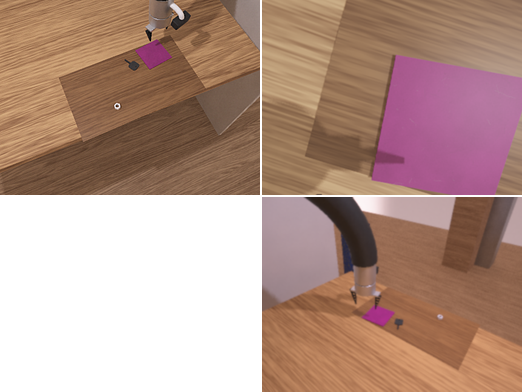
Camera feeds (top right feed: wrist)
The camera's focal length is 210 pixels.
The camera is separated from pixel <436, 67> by fourteen centimetres.
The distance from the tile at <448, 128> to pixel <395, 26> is seven centimetres.
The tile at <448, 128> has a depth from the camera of fourteen centimetres.
